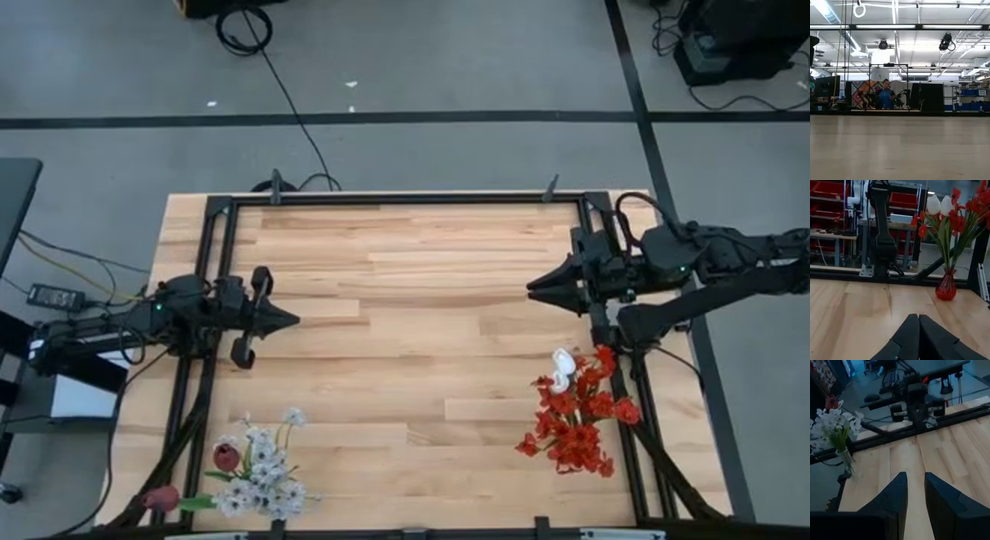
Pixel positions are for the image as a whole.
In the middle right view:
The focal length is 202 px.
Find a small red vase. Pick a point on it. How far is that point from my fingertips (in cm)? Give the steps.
Where the fingertips would meet: pixel (921, 325), depth ≈ 11.0 cm
Small red vase: pixel (945, 287), depth ≈ 66.3 cm
Ahead = object depth - fingertip depth = 66.3 - 11.0 = 55.3 cm
Right of the fingertips ≈ 12.9 cm
Down from the fingertips ≈ -2.8 cm
Distance = √(ahead² + right² + down²) = √(55.3² + 12.9² + (-2.8)²) = 56.9 cm
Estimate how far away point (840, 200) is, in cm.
347.3
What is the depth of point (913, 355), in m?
0.063
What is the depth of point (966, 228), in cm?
52.4
